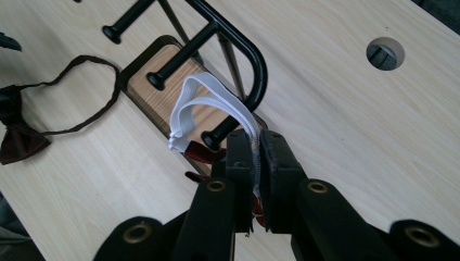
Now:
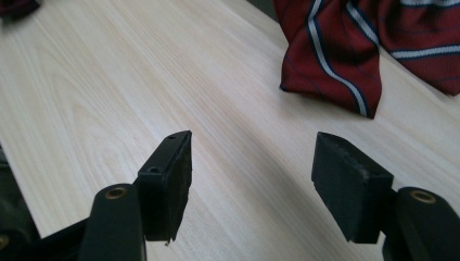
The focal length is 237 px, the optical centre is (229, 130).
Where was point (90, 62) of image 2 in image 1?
[94, 192]
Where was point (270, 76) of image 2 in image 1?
hidden
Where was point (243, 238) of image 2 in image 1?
out of view
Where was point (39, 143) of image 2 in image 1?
[65, 247]
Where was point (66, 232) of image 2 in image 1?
on the gripper
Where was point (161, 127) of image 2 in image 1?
hidden
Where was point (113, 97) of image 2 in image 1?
[112, 219]
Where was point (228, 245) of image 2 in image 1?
out of view
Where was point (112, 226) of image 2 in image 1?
on the gripper
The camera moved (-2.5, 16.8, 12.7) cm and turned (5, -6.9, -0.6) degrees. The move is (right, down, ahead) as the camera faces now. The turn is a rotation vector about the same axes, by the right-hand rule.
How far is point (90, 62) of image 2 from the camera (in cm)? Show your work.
Match in image 1: (94, 192)
Lens distortion: small
With the camera's turn undone = (94, 192) rotated by (-5, 6.9, 0.6) degrees = (126, 209)
Shift in y = 209 - 62 = 147 px
Pixels from centre = 209 - 130 = 79 px
Depth = (focal length * move down - pixels from centre * move ahead) / shift = (237 * 16.8 - 79 * 12.7) / 147 = (3981.6 - 1003.3) / 147 = 2978.3 / 147 = 20.3 cm
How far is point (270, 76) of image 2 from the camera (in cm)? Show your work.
Match in image 1: hidden, so can't triangulate
Estimated depth ≈ 16.5 cm
